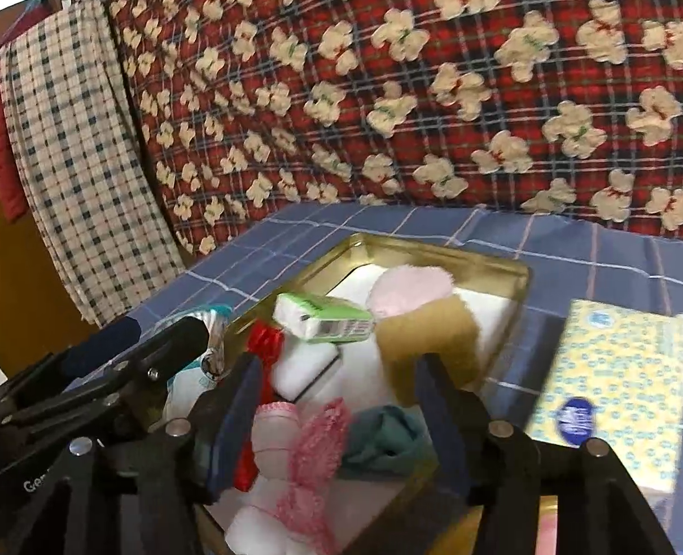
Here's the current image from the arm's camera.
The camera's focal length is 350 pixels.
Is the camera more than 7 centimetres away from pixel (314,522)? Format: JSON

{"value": true}

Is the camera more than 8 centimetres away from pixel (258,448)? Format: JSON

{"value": true}

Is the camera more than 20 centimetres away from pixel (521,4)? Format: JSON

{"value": true}

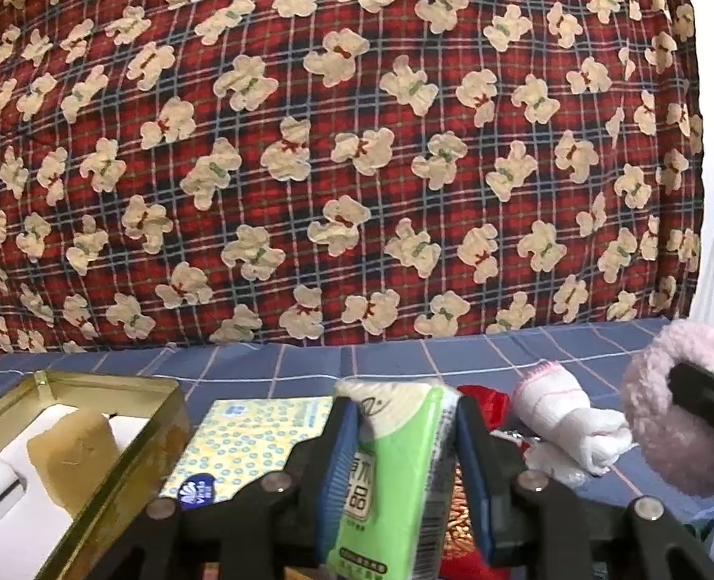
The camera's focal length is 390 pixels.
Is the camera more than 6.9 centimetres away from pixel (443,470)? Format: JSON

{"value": true}

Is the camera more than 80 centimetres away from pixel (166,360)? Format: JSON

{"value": false}

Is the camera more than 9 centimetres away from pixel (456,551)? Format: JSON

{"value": true}

